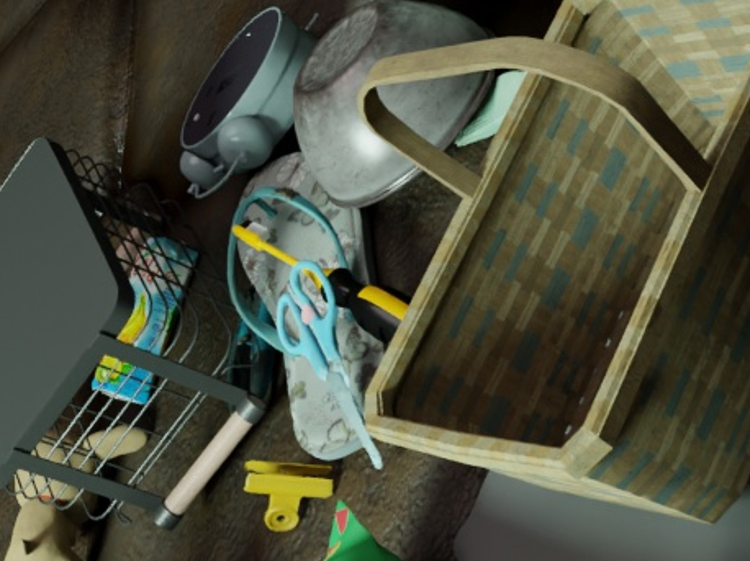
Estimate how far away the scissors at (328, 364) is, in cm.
86.8
